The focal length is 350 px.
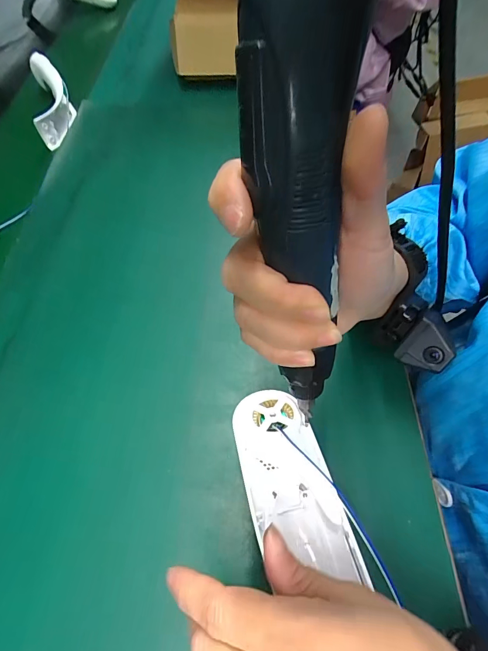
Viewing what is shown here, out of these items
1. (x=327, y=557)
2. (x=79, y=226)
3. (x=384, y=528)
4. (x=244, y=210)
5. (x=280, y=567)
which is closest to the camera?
(x=244, y=210)

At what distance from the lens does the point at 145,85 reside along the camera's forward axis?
20.77 inches

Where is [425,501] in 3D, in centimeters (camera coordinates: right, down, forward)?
(12.4, 12.0, 24.0)

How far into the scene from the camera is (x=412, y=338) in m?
0.22

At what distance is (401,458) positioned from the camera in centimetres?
25.5

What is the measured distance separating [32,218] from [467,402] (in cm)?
46.2

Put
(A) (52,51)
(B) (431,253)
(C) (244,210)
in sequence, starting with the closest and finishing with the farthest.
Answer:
(C) (244,210) → (B) (431,253) → (A) (52,51)

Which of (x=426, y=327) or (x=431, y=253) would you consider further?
(x=431, y=253)

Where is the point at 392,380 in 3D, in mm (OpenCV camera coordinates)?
(114, 42, 269)

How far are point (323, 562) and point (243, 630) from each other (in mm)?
81

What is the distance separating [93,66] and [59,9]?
99mm

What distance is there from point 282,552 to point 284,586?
0.01 m

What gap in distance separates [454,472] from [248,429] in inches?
5.69

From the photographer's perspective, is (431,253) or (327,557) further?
(431,253)

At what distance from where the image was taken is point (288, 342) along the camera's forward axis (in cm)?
15.6

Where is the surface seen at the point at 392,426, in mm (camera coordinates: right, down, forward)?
(112, 76, 264)

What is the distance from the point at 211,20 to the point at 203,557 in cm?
59.6

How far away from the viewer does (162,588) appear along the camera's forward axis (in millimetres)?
230

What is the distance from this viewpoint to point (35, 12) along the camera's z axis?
681mm

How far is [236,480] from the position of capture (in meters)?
0.25

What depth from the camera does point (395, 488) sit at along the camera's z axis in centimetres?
24.6

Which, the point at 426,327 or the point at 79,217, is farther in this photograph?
the point at 79,217

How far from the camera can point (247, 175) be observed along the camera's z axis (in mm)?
129
